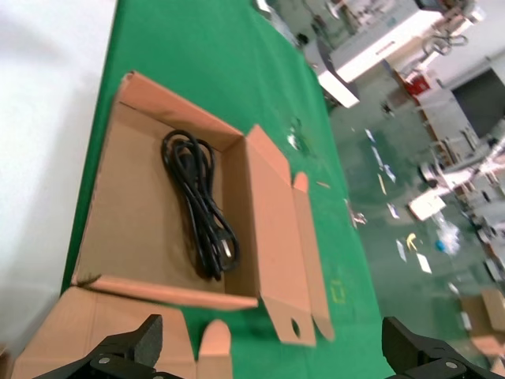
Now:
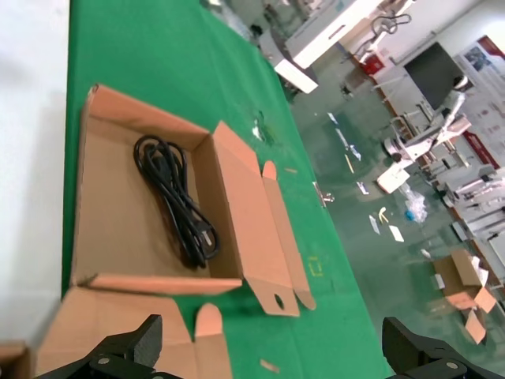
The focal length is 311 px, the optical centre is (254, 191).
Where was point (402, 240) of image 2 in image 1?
[429, 271]
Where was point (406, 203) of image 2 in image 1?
[438, 232]
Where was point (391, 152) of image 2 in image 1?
[428, 178]
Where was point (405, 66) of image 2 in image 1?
[452, 90]
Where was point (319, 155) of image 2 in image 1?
[351, 171]
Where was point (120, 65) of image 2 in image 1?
[160, 56]
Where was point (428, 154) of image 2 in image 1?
[467, 184]
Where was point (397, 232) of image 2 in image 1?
[424, 262]
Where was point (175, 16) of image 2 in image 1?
[223, 13]
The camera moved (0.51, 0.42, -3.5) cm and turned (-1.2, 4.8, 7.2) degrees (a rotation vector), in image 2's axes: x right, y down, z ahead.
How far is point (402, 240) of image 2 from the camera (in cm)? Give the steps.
Same point in image 1: (429, 271)
Lens distortion: small
Without the rotation = (429, 271) rotated by (1.2, -4.8, -7.2) degrees = (403, 241)
Disparity in x = 403 - 402 = 1 px, too small to triangulate
Depth by eye ≈ 366.7 cm
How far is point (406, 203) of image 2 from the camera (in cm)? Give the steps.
Same point in image 1: (438, 232)
Lens distortion: small
Without the rotation = (438, 232) rotated by (1.2, -4.8, -7.2) degrees = (407, 203)
Disparity in x = 407 - 406 = 1 px, too small to triangulate
Depth by eye ≈ 463.5 cm
